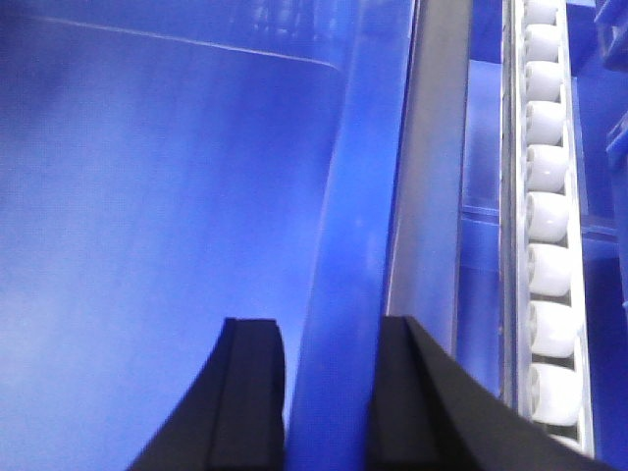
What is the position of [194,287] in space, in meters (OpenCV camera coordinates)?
(-0.065, 0.037, 0.263)

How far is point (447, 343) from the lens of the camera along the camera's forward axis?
0.223 meters

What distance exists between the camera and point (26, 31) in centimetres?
32.6

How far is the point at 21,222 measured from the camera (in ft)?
0.910

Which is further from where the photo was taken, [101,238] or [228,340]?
[101,238]

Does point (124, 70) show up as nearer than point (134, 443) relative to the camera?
No

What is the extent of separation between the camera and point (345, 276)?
14.8 centimetres

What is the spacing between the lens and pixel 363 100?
0.676 feet

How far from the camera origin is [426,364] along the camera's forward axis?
0.094 meters

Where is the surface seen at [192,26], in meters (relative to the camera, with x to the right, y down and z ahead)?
(-0.081, -0.126, 0.322)

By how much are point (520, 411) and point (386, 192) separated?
0.153 metres

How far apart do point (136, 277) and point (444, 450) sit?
0.223 m

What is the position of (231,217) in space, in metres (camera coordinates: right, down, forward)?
(-0.049, -0.001, 0.279)

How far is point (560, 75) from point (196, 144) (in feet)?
0.854

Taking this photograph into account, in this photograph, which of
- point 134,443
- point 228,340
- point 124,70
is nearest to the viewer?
point 228,340

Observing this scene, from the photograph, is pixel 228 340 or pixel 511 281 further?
pixel 511 281

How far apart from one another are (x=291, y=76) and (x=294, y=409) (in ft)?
0.822

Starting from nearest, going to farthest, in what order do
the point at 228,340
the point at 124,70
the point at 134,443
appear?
the point at 228,340, the point at 134,443, the point at 124,70

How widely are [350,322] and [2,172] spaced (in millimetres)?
208

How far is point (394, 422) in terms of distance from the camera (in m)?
0.083

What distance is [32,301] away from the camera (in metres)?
0.260

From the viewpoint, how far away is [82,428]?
22.6 centimetres

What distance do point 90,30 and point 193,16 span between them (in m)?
0.073
